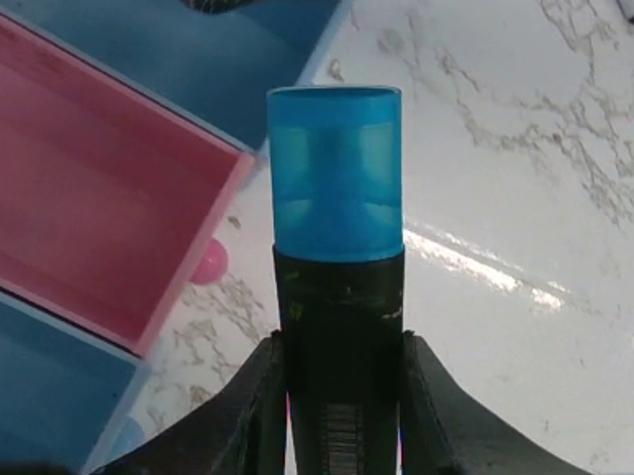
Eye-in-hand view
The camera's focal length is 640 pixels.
[request] If you measured from the camera, how much farther would pixel [443, 41] be than pixel [335, 236], in centimeters? Number only.
[reply] 19.1
[request] If you measured from the camera, how much farther would pixel [516, 267] be than pixel [290, 143], in centimeters? Number only.
[reply] 19.3
[request] If you measured from the camera, how much farther would pixel [356, 61] be than pixel [390, 464], in centimeters? Number only.
[reply] 15.8
[request] What's the distance from my viewpoint to pixel [479, 408], in centimeters? Number only.
[reply] 9.8
[request] how far is pixel [390, 464] from pixel [516, 267] in real life
Measure in centimeters. Number only.
[reply] 19.2
[request] How much is the distance from pixel [356, 61] to pixel [290, 143], in centimeters? Number only.
[reply] 19.6
